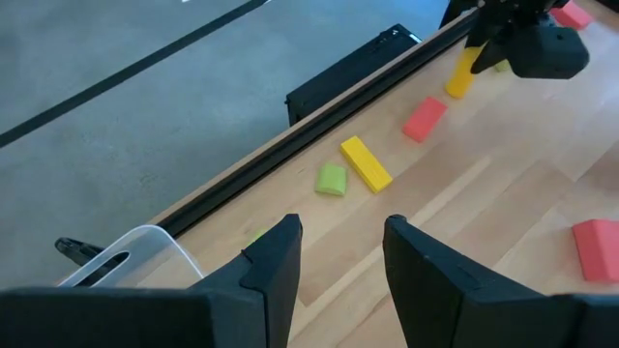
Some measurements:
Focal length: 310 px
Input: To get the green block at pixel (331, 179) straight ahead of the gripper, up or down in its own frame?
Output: In the gripper's own frame, pointing straight at the green block at pixel (331, 179) requires the gripper to move down.
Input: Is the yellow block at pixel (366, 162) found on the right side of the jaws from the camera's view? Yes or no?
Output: Yes
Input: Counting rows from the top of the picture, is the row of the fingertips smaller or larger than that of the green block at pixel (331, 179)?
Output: The row number is larger for the fingertips.
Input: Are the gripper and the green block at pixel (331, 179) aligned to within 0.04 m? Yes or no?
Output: No
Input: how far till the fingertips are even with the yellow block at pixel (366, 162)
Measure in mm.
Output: Estimated 262 mm.
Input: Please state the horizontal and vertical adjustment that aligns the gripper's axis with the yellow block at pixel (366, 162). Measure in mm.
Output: It's 53 mm to the right and 56 mm down.
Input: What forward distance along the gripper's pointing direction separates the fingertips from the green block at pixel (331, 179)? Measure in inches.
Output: Roughly 9.6 in.
